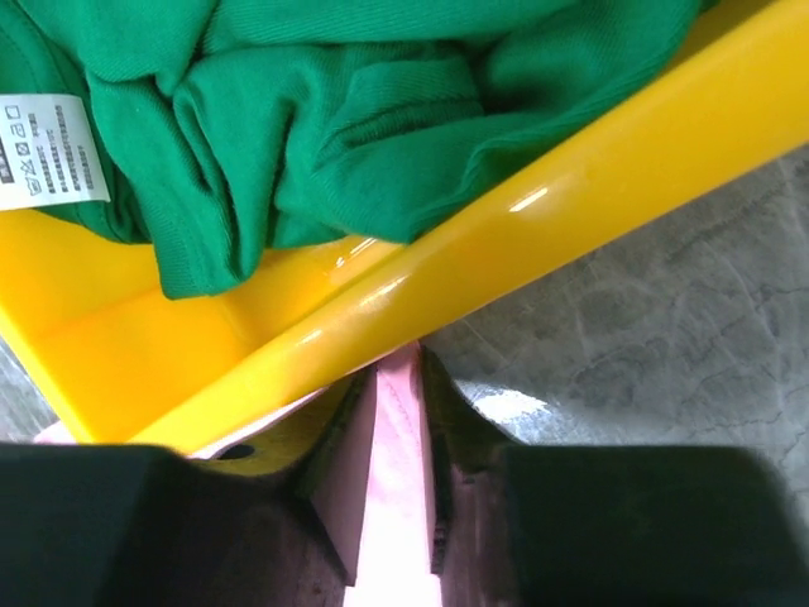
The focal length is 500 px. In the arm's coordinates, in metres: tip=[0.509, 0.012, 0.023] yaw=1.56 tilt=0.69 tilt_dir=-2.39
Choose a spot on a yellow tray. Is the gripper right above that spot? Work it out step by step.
Yellow tray: at (130, 363)
Spot straight below the gripper: (405, 355)
Gap right in the image ≈ -0.075 m
Gap up in the image ≈ -0.004 m
Image right, in the arm's axes = (cos(yaw), sin(yaw)) = (cos(1.56), sin(1.56)) = (0.011, 1.000)
Image up, in the arm's axes = (-sin(yaw), cos(yaw)) = (-1.000, 0.011)
Move = gap right × image right + gap up × image up = -0.075 × (0.011, 1.000) + (-0.004) × (-1.000, 0.011) = (0.003, -0.075) m
Goal = tip + move = (0.509, 0.012) + (0.003, -0.075) = (0.512, -0.063) m
Distance to move = √(0.003² + (-0.075)²) = 0.075 m
Lined up (within 0.02 m)? 0.075 ≥ 0.02, so no
